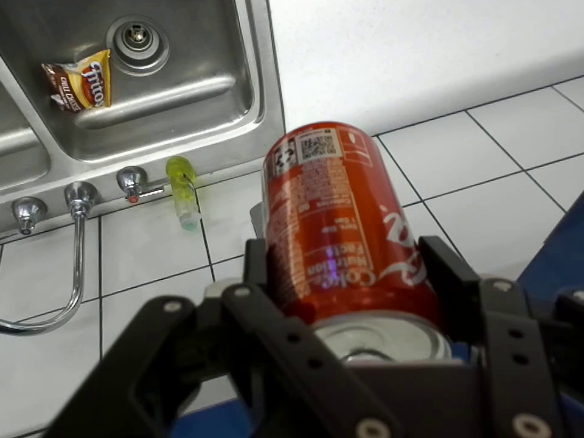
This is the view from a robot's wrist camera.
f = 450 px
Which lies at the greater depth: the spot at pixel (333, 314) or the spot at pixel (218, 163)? spot at pixel (218, 163)
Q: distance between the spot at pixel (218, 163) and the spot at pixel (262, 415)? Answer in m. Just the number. 0.778
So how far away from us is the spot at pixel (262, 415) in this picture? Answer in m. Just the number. 0.104
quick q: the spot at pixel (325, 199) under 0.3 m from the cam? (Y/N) Y
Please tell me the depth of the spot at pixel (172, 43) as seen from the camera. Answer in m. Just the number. 0.789
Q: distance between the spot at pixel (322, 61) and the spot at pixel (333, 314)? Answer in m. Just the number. 0.720
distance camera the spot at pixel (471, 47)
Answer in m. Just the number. 0.859
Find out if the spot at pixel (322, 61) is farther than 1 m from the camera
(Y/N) N
